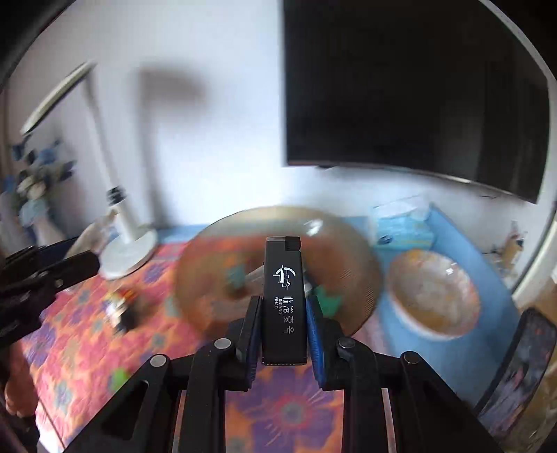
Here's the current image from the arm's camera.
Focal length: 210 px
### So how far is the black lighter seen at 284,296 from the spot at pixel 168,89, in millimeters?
About 442 millimeters

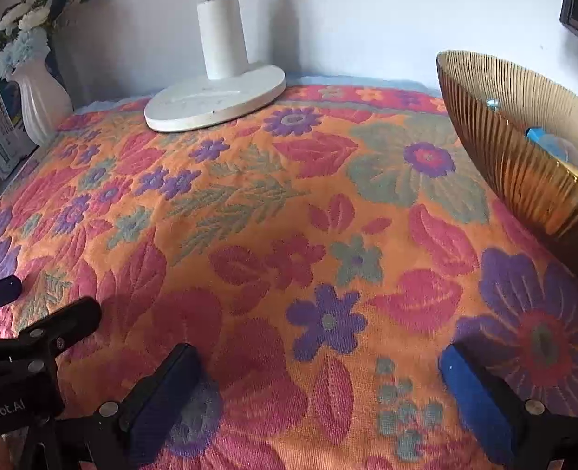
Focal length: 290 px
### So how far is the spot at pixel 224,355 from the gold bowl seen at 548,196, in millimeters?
About 147 millimeters

